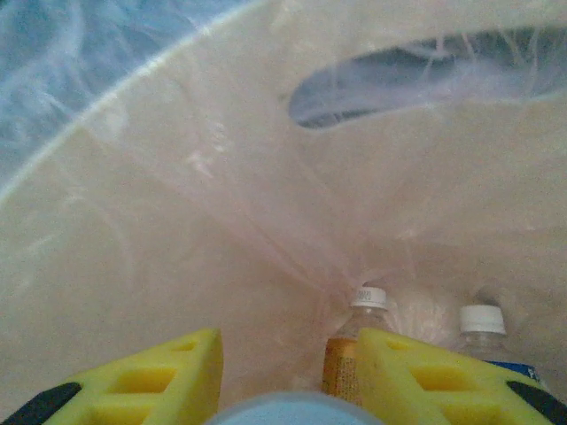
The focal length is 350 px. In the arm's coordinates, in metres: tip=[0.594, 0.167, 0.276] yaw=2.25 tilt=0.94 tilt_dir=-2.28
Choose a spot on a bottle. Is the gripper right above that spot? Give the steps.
Bottle: at (337, 372)
Going straight down, the gripper lands at: (350, 370)
Offset right in the image ≈ -0.009 m
Offset up in the image ≈ 0.000 m
Image right, in the arm's axes = (cos(yaw), sin(yaw)) = (cos(2.25), sin(2.25)) = (-0.628, 0.778)
Image up, in the arm's axes = (-sin(yaw), cos(yaw)) = (-0.778, -0.628)
Move = offset right × image right + offset up × image up = -0.009 × (-0.628, 0.778) + 0.000 × (-0.778, -0.628) = (0.006, -0.007) m
New position = tip + move = (0.594, 0.167) + (0.006, -0.007) = (0.600, 0.160) m
Distance to move = √(0.006² + (-0.007)²) = 0.009 m
Lined up (within 0.02 m)? 0.009 < 0.02, so yes
